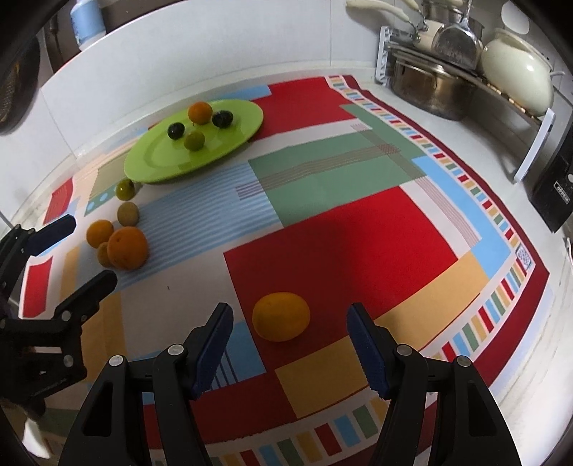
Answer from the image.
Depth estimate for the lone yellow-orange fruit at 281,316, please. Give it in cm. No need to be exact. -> 12 cm.
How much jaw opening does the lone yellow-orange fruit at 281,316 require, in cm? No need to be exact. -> 4 cm.
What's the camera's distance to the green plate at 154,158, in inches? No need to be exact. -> 10 in.
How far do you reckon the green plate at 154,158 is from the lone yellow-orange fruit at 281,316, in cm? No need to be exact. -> 29 cm.
